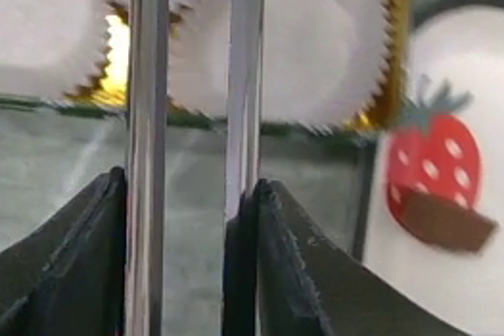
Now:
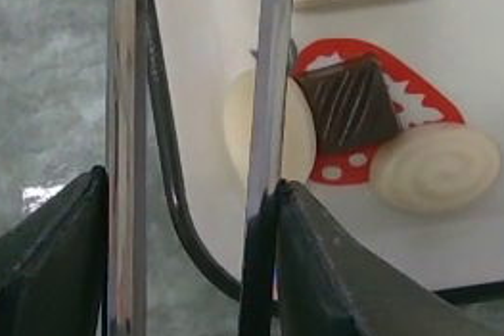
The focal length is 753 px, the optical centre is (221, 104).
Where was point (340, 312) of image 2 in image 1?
on the gripper
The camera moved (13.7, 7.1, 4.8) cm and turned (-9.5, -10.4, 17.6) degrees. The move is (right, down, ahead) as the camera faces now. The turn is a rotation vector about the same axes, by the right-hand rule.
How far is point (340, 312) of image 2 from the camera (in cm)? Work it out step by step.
Match in image 1: it moves with the camera, so can't triangulate
Depth: about 8.2 cm
